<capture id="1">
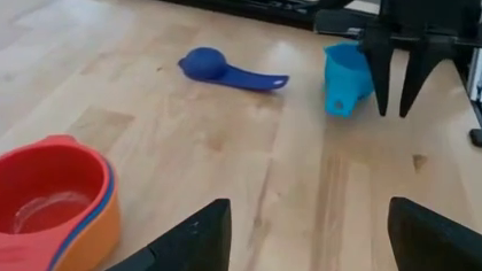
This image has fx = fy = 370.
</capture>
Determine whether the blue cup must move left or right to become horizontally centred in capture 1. left
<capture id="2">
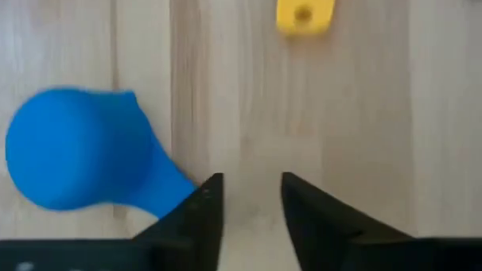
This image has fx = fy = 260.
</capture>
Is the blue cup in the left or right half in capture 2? left
